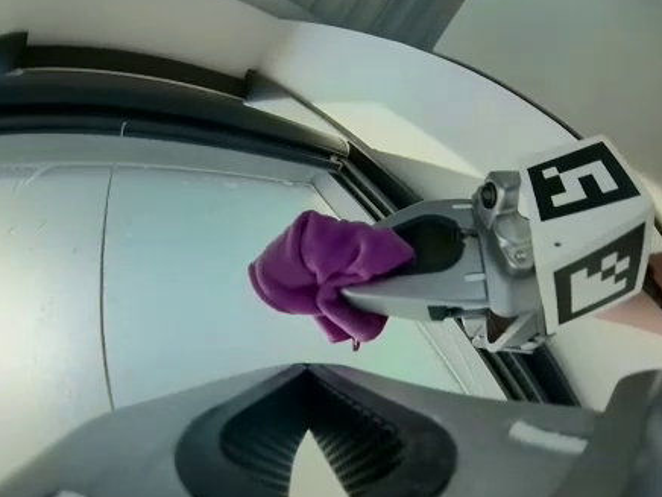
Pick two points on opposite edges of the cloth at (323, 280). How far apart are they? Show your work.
Actual size ~ 7.3 cm
Edge pixels: (307, 315), (353, 222)
Apparent size = sqrt((353 - 307)**2 + (315 - 222)**2) = 104 px
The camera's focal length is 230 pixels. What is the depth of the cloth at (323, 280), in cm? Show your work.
Depth = focal length * actual size / apparent size = 230 * 7.3 / 104 = 16.1 cm
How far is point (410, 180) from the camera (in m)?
0.41
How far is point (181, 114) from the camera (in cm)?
24.9
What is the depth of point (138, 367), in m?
0.14
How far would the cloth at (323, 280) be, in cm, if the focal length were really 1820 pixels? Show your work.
Depth = focal length * actual size / apparent size = 1820 * 7.3 / 104 = 127.8 cm
